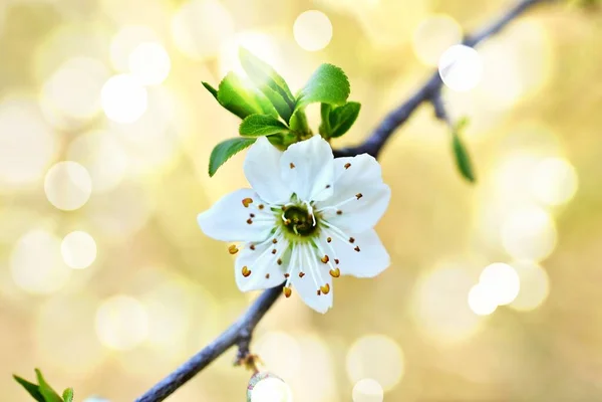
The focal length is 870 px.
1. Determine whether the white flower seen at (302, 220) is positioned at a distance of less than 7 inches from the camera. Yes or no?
Yes
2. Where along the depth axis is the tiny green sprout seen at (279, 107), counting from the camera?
~10.1 centimeters
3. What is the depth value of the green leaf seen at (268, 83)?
~10.1 centimeters
